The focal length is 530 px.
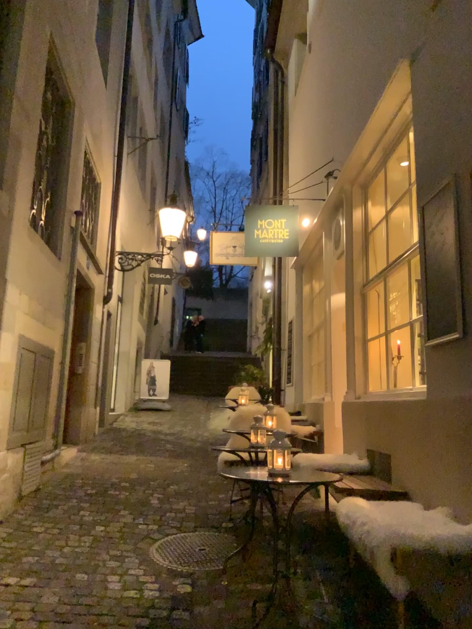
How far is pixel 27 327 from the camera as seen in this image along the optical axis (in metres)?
4.15

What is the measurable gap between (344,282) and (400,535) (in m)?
2.98

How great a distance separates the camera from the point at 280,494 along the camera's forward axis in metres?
4.20

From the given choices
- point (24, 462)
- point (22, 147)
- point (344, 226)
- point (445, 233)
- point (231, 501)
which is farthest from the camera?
point (344, 226)

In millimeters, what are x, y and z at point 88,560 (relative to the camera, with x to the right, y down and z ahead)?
(-903, 1556, 3244)

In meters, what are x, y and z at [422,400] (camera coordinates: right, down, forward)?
(1.01, 0.50, 2.82)

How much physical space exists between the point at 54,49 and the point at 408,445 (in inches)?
168

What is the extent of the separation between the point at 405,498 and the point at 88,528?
88.4 inches

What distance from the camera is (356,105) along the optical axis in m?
4.30

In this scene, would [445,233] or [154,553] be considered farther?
[154,553]

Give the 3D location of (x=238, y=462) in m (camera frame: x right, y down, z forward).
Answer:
(0.03, 1.31, 4.47)

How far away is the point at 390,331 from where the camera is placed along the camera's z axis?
13.0ft

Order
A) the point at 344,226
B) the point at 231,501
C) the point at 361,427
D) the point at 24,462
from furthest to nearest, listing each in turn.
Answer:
the point at 344,226, the point at 231,501, the point at 24,462, the point at 361,427

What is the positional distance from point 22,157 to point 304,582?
3321mm

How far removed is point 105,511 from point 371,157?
3.55m

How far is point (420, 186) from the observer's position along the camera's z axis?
2.72 metres

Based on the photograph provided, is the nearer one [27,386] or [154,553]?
[154,553]

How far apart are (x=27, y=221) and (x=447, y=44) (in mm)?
3057

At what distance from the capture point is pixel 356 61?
4164 mm

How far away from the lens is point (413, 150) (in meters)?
2.78

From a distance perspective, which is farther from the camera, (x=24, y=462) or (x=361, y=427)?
(x=24, y=462)

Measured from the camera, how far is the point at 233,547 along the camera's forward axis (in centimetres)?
363

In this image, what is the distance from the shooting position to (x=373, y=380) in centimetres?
418
